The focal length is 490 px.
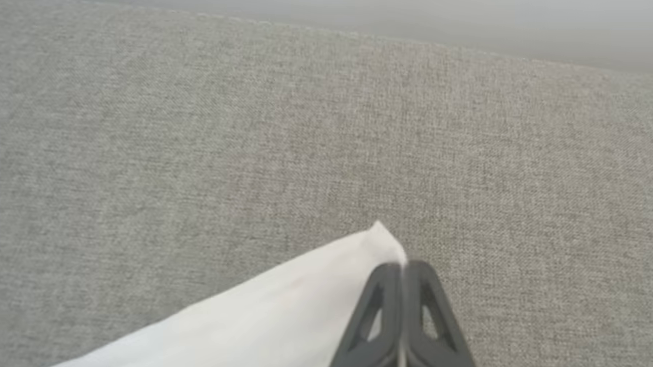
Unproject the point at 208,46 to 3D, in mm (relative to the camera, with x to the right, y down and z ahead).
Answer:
(-36, -43, 174)

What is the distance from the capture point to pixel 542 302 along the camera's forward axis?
0.368 ft

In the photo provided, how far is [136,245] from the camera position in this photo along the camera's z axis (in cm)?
13.2

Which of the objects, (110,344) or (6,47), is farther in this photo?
(6,47)

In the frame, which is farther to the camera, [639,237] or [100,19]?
[100,19]

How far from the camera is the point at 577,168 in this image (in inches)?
5.29

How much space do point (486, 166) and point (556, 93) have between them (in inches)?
1.56

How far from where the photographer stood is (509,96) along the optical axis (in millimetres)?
153

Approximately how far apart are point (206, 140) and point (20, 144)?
0.170ft

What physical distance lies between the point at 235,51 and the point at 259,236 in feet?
0.229

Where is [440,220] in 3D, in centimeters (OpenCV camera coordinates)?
(3.1, 0.9, 12.8)

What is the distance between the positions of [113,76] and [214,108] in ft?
0.116

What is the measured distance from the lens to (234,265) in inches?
4.99

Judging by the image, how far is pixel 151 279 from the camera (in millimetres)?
126

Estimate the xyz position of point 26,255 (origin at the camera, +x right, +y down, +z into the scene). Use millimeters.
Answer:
(-74, 18, 133)

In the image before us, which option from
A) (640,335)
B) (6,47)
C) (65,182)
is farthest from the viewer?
(6,47)

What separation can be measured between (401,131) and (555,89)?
0.177 ft

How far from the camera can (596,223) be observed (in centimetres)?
12.3

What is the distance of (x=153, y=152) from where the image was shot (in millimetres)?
149

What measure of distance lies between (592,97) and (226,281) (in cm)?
12.5

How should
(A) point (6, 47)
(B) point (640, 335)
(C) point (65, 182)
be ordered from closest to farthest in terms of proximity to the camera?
(B) point (640, 335) → (C) point (65, 182) → (A) point (6, 47)

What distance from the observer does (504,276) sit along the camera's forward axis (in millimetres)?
117

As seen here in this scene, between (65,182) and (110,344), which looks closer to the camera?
(110,344)
